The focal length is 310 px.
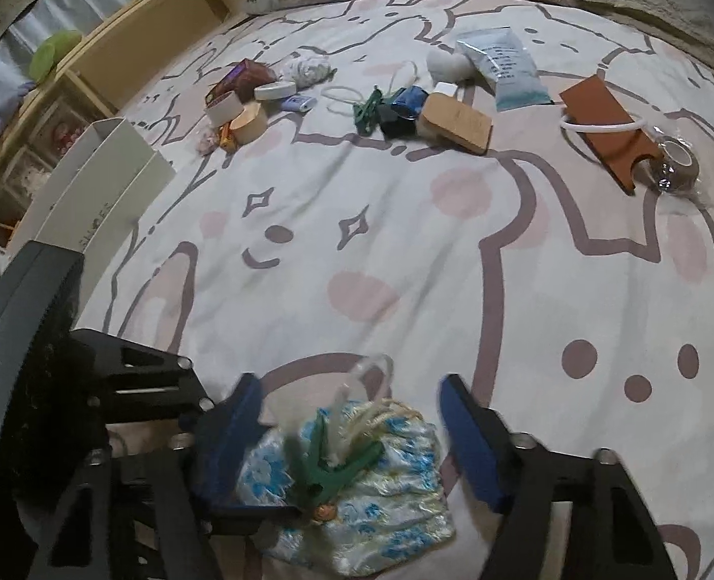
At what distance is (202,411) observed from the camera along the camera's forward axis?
138 mm

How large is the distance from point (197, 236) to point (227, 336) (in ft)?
0.394

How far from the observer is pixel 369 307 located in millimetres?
177

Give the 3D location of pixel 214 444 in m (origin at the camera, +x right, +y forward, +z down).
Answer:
(-0.040, 0.075, 0.044)

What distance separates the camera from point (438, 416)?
0.139 m

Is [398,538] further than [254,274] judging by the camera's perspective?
No

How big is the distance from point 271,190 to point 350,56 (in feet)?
0.857

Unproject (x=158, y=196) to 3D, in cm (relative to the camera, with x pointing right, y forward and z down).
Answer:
(-26.0, 34.2, -12.5)

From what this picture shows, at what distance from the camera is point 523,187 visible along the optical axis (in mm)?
184

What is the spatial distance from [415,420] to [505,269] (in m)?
0.095

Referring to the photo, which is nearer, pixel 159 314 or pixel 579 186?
pixel 579 186

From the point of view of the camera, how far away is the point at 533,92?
0.696 feet

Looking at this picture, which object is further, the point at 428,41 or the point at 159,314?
the point at 428,41

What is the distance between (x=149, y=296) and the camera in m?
0.251

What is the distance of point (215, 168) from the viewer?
0.316 metres

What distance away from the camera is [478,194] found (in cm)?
19.1

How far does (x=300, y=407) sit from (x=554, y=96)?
0.339 metres
